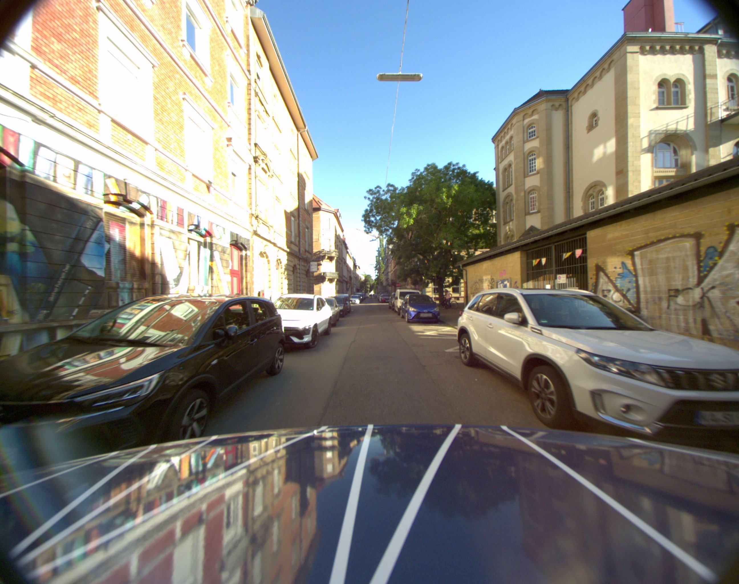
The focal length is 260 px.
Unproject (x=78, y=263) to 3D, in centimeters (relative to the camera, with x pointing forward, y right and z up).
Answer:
(524, -590, 63)

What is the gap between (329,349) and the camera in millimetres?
8041

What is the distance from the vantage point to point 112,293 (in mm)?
6018

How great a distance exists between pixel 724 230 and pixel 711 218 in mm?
312

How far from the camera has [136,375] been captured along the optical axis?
2.44 meters

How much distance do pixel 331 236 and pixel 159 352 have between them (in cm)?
3924

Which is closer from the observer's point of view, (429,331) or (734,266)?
(734,266)

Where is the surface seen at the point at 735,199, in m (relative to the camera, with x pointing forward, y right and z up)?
(4.58, 6.43, 1.68)

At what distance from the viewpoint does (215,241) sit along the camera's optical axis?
978 cm

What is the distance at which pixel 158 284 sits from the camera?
23.5 feet

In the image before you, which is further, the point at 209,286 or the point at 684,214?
the point at 209,286

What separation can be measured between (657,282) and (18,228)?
41.0ft

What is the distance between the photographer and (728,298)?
4.72 m

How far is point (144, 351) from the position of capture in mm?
2766

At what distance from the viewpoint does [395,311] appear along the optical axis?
2157cm

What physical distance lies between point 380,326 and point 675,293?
32.7 ft

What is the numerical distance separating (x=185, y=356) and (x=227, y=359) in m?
0.58

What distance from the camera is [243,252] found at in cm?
1224

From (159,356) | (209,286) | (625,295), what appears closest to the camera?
(159,356)

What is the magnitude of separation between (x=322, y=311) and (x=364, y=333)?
242cm

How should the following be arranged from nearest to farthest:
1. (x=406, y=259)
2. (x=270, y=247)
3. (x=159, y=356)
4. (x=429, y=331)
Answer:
(x=159, y=356) → (x=429, y=331) → (x=270, y=247) → (x=406, y=259)

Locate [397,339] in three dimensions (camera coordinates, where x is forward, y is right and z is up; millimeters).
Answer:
(9597, 975, -1645)

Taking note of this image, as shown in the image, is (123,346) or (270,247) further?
(270,247)
